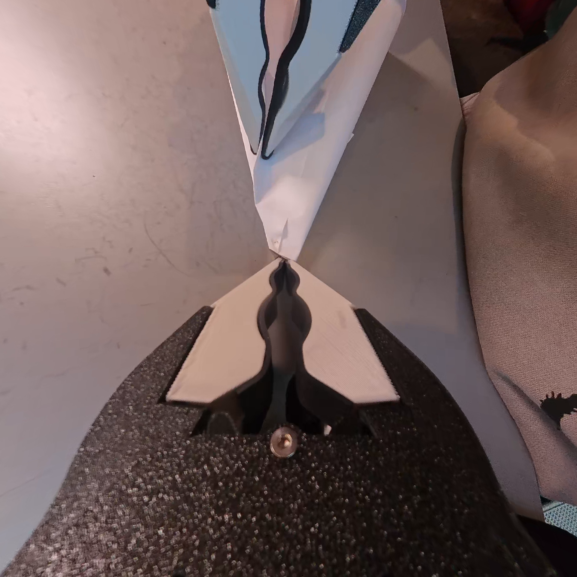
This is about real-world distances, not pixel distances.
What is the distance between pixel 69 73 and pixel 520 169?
295 mm

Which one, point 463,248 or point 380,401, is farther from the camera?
point 463,248

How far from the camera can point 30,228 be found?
13.0 centimetres

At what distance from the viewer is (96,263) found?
133mm

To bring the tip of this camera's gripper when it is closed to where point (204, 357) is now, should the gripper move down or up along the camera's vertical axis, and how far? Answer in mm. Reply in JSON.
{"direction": "down", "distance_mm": 36}

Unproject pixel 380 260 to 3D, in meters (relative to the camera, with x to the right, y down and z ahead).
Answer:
(0.064, -0.020, 0.170)

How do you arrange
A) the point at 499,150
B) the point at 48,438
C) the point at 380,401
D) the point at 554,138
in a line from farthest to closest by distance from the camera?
1. the point at 499,150
2. the point at 554,138
3. the point at 48,438
4. the point at 380,401

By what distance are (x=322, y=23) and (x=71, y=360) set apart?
0.651 feet

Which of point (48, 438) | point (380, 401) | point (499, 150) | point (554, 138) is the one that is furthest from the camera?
point (499, 150)

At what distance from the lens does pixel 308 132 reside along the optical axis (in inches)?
6.56

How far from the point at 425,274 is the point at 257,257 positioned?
12.0 centimetres

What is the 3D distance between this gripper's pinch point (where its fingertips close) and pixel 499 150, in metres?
0.17

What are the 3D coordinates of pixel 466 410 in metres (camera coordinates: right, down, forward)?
(0.116, 0.079, 0.158)

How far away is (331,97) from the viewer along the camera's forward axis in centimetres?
17.2

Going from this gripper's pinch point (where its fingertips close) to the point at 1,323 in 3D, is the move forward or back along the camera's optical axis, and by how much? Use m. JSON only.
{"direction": "back", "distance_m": 0.033}

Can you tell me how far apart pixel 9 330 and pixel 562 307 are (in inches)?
11.37

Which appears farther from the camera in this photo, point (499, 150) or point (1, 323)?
point (499, 150)

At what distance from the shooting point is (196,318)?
91 mm

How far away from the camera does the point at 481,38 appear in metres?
1.31

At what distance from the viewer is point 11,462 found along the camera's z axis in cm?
10.9

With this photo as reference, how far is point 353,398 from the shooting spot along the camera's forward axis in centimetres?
6.5

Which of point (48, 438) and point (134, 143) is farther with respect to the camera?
point (134, 143)

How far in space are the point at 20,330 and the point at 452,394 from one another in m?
0.25

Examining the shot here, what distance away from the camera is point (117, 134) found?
0.15m

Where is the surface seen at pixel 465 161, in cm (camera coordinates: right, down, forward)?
(14.1, -10.2, 19.4)

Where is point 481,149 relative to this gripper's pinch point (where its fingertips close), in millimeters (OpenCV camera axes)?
(145, -90, 29)

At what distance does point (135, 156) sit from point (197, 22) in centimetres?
12.3
